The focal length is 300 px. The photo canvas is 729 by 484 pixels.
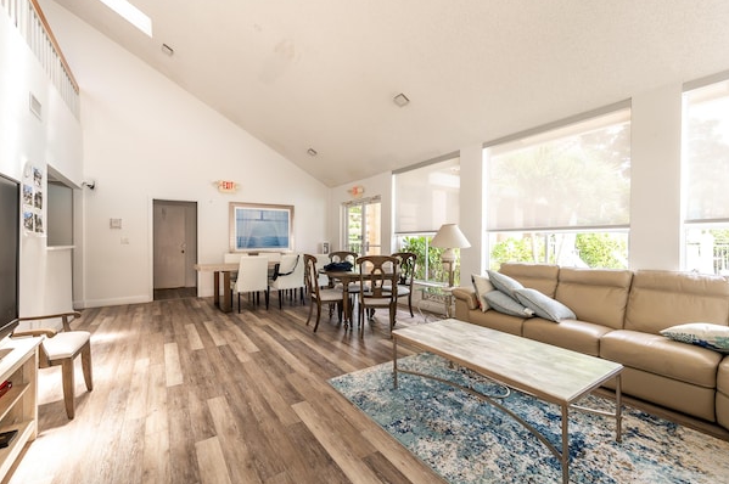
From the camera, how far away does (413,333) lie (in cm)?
229

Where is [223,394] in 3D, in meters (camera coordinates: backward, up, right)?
(-2.22, -1.12, -1.04)

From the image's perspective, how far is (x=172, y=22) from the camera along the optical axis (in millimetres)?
4137

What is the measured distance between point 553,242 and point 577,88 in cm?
161

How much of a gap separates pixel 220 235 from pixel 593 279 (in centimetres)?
610

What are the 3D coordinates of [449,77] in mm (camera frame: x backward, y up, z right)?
(-3298, 1784, 922)

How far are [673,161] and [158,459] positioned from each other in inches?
168

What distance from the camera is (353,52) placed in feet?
11.4

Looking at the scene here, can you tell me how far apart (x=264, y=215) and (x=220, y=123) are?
204cm

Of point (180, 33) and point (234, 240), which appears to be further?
point (234, 240)

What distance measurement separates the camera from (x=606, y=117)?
10.0 feet

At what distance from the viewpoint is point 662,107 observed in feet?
8.74

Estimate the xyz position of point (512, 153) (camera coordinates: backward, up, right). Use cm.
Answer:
(-384, 111, 187)

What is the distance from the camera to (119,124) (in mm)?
5253

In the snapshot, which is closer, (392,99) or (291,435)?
(291,435)

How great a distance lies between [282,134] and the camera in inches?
232

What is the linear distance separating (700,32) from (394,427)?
11.5ft

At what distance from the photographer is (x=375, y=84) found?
3808 millimetres

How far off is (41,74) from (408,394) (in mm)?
4758

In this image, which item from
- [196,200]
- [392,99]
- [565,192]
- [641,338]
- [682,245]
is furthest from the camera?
[196,200]

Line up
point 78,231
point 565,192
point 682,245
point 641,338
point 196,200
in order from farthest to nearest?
point 196,200 → point 78,231 → point 565,192 → point 682,245 → point 641,338

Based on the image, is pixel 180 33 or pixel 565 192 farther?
pixel 180 33

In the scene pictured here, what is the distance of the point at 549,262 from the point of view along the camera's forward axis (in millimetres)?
3592
